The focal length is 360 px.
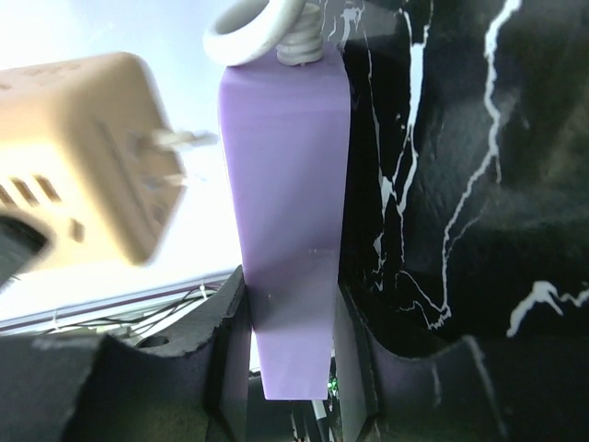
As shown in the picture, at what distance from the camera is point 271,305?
0.127 metres

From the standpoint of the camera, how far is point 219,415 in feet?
0.250

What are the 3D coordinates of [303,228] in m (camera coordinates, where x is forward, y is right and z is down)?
(0.104, 0.001, 0.001)

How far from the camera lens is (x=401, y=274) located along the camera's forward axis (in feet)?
0.326

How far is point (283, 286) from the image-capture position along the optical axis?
0.120 metres

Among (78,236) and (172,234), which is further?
(172,234)

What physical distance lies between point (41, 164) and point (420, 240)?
9.7 cm

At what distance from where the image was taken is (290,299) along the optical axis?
0.411 feet

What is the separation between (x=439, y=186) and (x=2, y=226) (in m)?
0.113

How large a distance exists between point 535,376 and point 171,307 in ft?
2.284

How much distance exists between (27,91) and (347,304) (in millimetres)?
105

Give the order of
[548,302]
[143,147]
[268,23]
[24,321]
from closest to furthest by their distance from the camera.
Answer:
[548,302] → [268,23] → [143,147] → [24,321]

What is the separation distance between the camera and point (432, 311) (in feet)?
0.285

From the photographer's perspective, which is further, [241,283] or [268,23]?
[241,283]

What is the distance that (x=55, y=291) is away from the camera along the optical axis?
604 mm

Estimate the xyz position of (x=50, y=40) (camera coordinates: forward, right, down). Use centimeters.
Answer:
(32.8, -22.8, -17.0)

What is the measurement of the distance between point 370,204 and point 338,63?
0.139ft

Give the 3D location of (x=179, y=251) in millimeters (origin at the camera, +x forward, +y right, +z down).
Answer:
(615, -202, 46)

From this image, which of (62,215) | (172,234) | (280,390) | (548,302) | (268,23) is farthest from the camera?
(172,234)

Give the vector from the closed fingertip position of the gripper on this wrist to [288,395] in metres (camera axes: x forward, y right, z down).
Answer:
(0.024, -0.003, 0.063)

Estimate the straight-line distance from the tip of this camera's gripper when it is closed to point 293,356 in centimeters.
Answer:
3.5

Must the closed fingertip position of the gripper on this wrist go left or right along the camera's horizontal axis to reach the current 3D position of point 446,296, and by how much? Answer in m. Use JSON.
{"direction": "right", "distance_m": 0.035}

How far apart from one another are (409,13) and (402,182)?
3.7cm

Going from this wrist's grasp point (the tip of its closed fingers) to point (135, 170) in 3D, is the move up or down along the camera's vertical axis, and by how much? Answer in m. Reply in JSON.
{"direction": "up", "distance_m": 0.037}

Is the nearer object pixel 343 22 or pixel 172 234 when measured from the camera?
pixel 343 22

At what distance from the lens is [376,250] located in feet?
0.371

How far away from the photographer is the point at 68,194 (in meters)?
0.097
